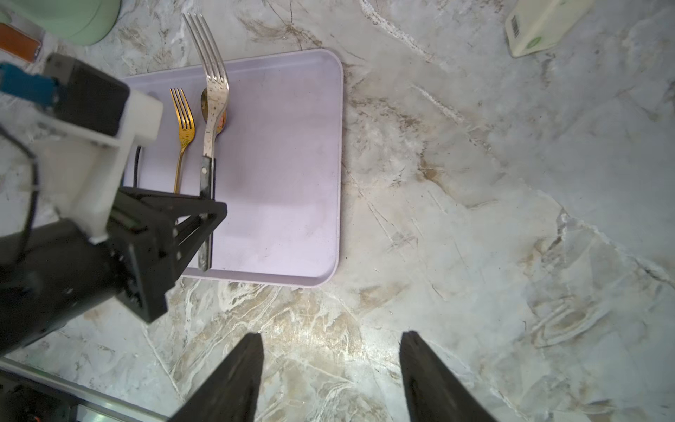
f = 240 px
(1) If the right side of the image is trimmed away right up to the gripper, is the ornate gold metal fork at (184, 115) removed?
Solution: No.
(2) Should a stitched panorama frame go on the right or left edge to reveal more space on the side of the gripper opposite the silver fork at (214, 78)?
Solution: Right.
